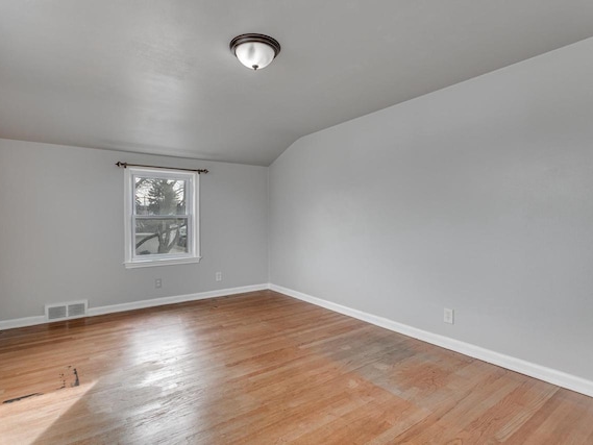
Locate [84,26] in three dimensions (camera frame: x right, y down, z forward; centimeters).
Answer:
(-130, -120, 198)

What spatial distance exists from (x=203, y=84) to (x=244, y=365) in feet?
7.96

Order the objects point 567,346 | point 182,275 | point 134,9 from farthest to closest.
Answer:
1. point 182,275
2. point 567,346
3. point 134,9

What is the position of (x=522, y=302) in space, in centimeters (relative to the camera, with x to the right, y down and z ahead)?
(177, 63, 256)

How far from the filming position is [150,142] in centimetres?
409

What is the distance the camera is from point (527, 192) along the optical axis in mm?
2525

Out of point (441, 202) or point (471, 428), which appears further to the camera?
point (441, 202)

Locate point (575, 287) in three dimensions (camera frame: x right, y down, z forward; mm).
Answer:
(1960, 453, 2302)

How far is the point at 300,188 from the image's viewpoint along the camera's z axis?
15.8ft

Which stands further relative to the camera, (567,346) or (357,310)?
(357,310)

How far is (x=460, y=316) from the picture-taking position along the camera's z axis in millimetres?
2934

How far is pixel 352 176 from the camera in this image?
3975mm

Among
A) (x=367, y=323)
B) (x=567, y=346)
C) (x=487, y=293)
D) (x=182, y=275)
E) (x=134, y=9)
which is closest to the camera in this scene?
(x=134, y=9)

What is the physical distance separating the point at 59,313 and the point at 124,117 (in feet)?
7.97

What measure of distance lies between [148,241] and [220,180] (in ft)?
4.50

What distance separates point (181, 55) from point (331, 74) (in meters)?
1.19

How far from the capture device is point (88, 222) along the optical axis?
4033mm

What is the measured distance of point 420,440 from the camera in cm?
180

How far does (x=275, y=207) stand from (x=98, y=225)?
2517 mm

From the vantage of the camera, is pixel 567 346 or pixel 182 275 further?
pixel 182 275

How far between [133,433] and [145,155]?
3.51 meters

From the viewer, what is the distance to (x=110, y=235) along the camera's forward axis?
13.7 feet

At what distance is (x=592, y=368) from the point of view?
88.2 inches
